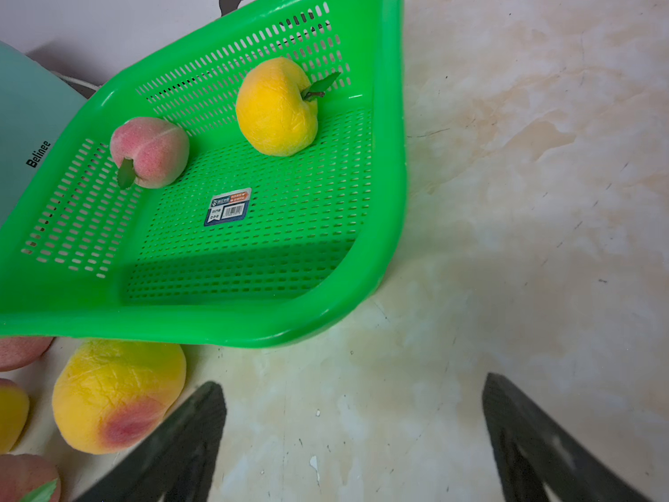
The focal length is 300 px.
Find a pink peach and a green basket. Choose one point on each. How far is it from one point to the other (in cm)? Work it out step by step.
Pink peach: pixel (147, 140), depth ~ 32.7 cm
Green basket: pixel (108, 263), depth ~ 32.2 cm
Offset across the image ~ 13.0 cm
Depth offset = 32.7 - 32.2 = 0.5 cm
Straight-line distance = sqrt(offset across the image**2 + depth offset**2) = sqrt(13.0**2 + 0.5**2) = 13.0 cm
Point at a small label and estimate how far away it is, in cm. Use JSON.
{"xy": [227, 209], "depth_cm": 30.8}
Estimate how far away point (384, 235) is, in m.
0.122
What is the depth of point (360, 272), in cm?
11.8
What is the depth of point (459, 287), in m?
0.193
